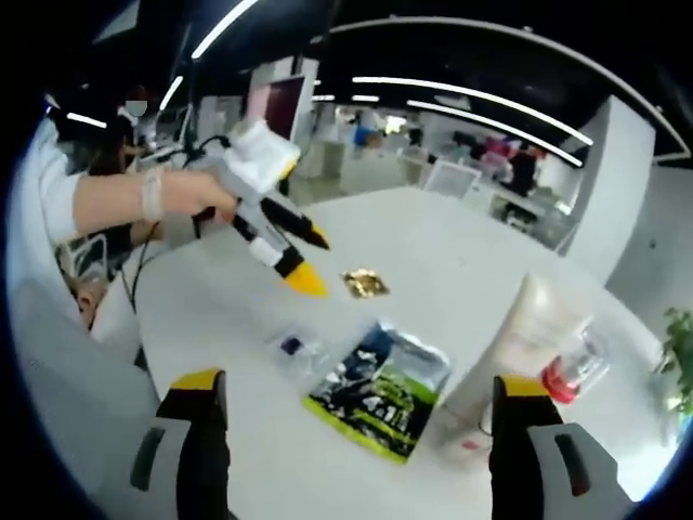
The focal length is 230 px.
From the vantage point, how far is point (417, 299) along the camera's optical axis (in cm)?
36.7

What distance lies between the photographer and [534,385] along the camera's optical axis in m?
0.075

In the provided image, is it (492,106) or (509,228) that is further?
(492,106)

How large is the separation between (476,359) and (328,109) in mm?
4592

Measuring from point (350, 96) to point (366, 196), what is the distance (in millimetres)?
4241

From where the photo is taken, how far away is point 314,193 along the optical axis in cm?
296.7

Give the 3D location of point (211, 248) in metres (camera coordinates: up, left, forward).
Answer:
(0.043, 0.296, 0.389)

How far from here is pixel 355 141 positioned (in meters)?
2.777

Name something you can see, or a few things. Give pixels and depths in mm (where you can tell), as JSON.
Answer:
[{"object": "tube", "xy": [524, 338], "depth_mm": 118}, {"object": "gold sachet", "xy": [366, 284], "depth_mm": 379}, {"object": "small clear sachet", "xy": [293, 349]}, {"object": "black-and-green packet", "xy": [388, 390], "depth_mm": 224}]

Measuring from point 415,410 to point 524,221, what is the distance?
2518 mm

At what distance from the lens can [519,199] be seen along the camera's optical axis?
2013 millimetres

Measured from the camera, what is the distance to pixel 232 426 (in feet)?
0.519

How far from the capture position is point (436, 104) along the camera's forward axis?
10.327ft

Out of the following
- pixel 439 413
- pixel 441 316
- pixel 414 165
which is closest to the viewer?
pixel 439 413

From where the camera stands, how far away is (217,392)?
2.92 inches

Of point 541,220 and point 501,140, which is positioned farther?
point 501,140

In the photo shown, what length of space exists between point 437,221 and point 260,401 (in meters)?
0.691

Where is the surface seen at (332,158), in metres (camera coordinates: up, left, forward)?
(1.738, 0.424, 3.278)
